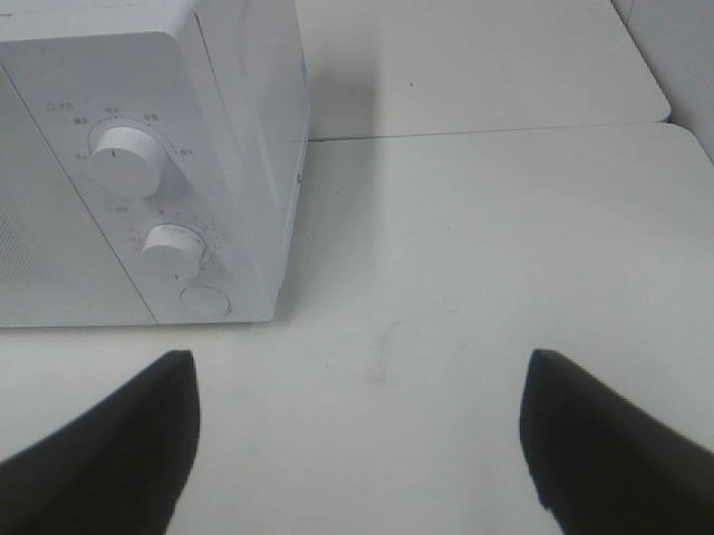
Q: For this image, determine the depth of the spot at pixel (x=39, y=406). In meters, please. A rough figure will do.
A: 0.42 meters
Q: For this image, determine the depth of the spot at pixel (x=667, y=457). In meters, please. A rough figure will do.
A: 0.08 meters
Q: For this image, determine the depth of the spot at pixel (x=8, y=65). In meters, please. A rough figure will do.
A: 0.28 meters
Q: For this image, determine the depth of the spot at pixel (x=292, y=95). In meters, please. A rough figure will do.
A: 0.52 meters
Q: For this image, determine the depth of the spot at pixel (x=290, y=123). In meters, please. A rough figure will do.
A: 0.50 meters
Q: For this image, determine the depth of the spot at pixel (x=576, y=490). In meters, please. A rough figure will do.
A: 0.10 meters
